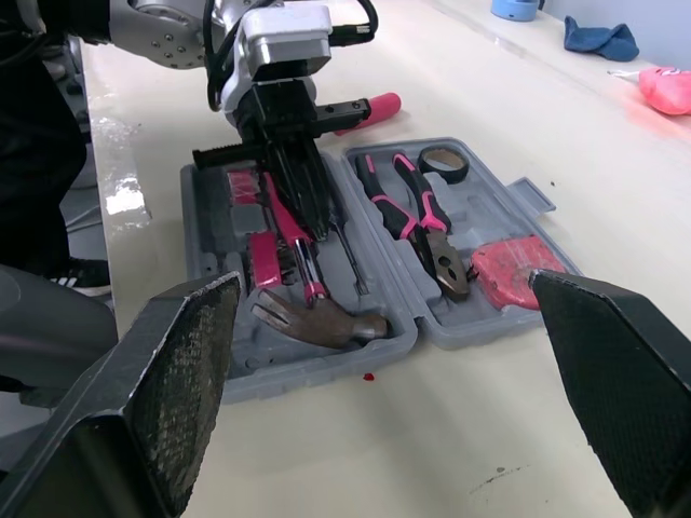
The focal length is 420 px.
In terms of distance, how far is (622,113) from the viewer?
0.53 metres

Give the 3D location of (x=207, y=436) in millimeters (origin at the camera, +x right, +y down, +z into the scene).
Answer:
(-26, 34, 78)

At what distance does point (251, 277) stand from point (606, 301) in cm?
21.6

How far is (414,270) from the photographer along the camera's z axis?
27.5 cm

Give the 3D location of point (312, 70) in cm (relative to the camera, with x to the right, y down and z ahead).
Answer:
(-1.9, -11.0, 25.3)

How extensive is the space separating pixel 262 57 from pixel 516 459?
0.822 feet

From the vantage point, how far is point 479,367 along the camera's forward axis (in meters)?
0.25

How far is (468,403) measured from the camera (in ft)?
0.77

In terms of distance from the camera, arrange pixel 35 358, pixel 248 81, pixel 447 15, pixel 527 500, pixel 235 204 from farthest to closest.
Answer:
1. pixel 447 15
2. pixel 35 358
3. pixel 235 204
4. pixel 248 81
5. pixel 527 500

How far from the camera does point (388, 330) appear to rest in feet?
0.82

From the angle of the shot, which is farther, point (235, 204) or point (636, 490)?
point (235, 204)

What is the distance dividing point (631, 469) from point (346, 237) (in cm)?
23.2

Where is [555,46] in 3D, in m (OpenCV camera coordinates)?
(0.347, -0.341, 0.692)

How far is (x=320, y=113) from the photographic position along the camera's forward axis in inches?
10.98

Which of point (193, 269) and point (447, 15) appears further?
point (447, 15)

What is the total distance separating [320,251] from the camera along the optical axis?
0.915ft

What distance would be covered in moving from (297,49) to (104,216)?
0.20m

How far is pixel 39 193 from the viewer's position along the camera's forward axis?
800mm

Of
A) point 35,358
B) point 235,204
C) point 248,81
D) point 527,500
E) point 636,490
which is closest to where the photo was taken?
point 636,490

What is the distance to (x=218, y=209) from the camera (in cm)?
30.6

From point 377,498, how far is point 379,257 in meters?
0.14

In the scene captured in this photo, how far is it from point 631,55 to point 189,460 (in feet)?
2.64
